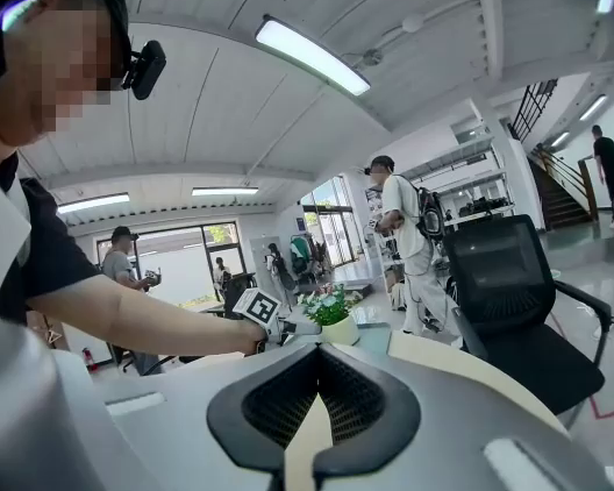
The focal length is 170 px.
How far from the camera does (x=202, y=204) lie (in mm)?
3890

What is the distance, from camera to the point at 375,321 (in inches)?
81.58

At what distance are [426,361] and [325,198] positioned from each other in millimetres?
5728

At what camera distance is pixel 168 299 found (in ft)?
11.157

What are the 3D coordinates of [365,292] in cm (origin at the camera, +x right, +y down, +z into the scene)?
(113.7, 91.2, 320.4)

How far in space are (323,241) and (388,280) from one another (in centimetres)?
322.4

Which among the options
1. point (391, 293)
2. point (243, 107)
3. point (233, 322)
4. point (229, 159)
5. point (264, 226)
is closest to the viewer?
point (233, 322)

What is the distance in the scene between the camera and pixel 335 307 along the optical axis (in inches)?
17.66

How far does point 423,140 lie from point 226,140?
7.783m

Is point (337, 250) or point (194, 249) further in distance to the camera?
point (337, 250)

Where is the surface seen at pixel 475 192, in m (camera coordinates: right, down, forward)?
(6.727, -2.273, 5.213)

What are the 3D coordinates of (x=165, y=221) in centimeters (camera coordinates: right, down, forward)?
(-328.5, -58.8, 350.5)

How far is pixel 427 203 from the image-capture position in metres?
1.089

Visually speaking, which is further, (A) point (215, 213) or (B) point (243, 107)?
(A) point (215, 213)

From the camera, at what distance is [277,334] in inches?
13.96

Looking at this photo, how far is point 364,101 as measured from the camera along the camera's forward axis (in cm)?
196.8

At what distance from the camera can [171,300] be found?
3.442m

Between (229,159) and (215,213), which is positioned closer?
(229,159)

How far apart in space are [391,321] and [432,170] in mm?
2270

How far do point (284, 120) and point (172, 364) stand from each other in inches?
152.50

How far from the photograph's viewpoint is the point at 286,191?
465.7cm

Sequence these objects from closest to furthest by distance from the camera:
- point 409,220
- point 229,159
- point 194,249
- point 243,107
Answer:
point 409,220 < point 243,107 < point 229,159 < point 194,249

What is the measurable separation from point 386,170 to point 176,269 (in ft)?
15.167
